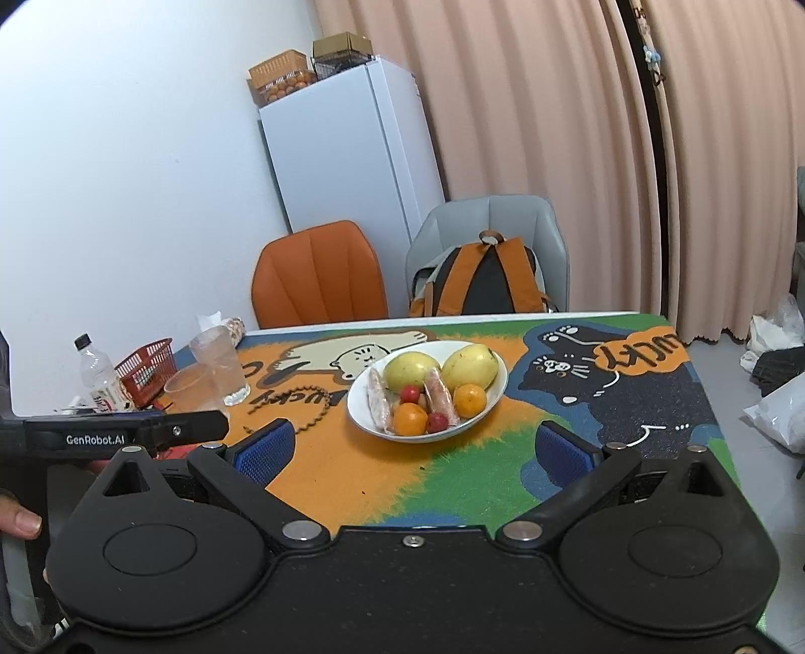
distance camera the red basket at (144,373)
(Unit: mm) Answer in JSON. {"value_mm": 668}
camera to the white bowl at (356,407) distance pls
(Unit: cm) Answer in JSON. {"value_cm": 46.9}
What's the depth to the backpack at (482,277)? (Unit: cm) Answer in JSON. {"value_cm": 92.7}
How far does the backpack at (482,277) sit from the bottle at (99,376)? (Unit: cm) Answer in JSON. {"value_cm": 86.1}
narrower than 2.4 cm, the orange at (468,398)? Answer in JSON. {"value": false}
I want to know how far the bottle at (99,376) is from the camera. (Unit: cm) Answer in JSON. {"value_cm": 45.1}
